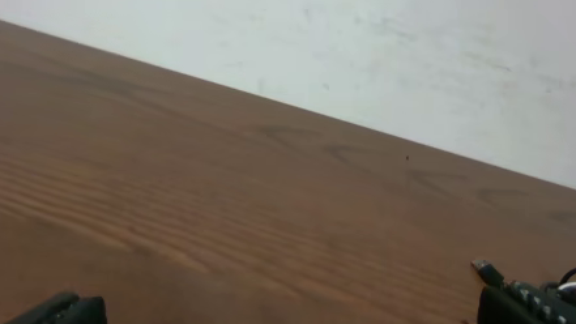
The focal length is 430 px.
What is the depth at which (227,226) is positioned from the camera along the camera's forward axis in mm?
368

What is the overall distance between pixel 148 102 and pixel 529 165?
53.9cm

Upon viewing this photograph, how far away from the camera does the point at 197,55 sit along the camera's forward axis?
589 millimetres

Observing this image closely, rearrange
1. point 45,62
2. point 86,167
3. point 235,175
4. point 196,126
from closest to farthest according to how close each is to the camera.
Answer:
1. point 86,167
2. point 235,175
3. point 196,126
4. point 45,62

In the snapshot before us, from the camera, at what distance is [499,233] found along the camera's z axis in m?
0.47

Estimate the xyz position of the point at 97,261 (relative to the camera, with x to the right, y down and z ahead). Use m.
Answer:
(-0.135, 0.071, 0.300)

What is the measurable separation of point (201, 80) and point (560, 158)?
0.53m

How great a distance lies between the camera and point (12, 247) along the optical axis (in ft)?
0.96

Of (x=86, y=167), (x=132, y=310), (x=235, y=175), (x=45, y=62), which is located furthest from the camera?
(x=45, y=62)

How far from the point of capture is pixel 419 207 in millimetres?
476

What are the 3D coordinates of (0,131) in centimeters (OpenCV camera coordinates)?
(-27.0, -2.9, 39.7)

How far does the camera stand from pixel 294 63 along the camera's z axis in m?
0.58

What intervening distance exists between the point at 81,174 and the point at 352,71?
14.29 inches

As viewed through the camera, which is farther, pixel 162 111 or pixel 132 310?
pixel 162 111

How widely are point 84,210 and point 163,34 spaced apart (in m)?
0.32

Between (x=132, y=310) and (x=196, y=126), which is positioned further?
(x=196, y=126)

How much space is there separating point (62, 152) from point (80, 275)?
0.15 meters

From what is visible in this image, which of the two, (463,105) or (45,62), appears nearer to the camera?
(45,62)

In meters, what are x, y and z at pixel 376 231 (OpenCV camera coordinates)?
(0.087, 0.069, 0.417)

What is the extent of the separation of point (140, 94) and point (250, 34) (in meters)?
0.16

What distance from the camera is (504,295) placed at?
85mm

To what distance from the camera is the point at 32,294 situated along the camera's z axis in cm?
26.6

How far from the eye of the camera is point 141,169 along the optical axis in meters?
0.41
